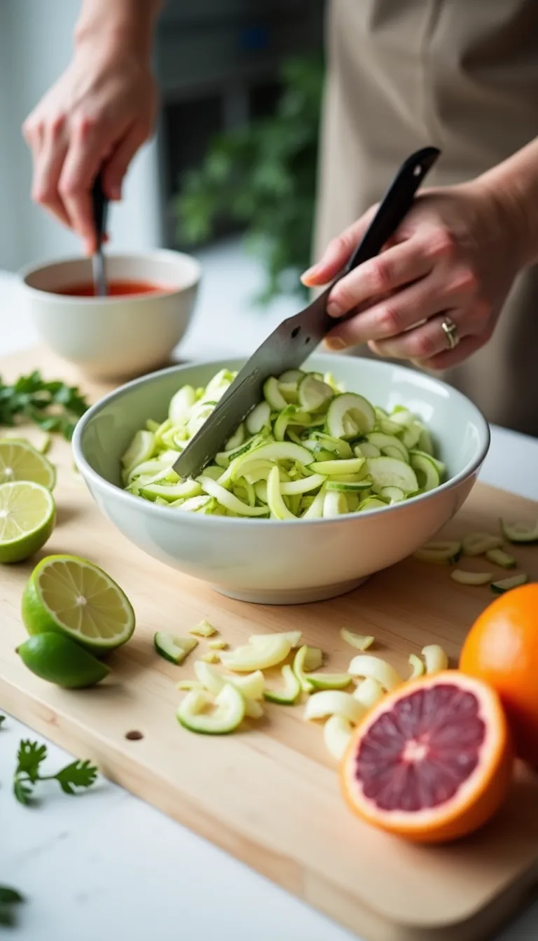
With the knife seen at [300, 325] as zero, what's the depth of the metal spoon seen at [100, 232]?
approx. 22.3 centimetres
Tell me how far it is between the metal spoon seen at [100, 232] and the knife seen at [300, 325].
approx. 27.2 centimetres
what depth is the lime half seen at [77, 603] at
approx. 78.2 centimetres
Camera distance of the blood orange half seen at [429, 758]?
approx. 66.1 centimetres
